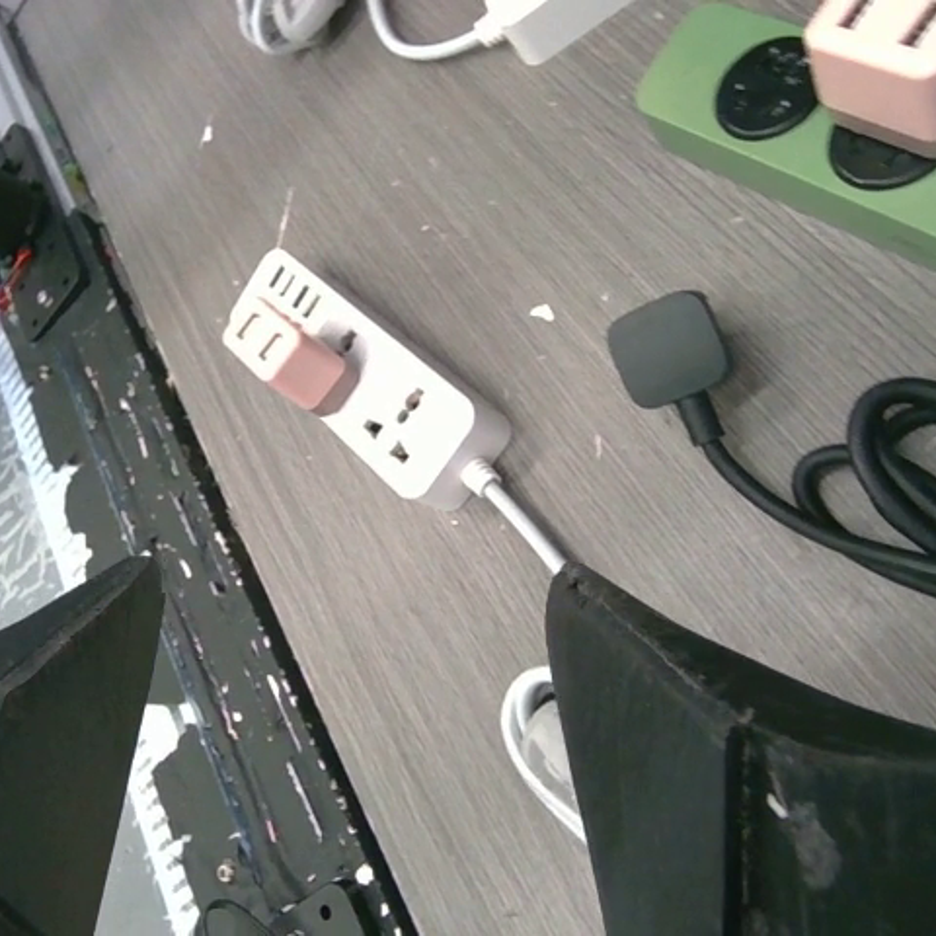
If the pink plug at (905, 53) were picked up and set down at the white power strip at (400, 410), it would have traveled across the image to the left.
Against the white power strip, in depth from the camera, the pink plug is closer.
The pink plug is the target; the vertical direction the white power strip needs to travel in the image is up.
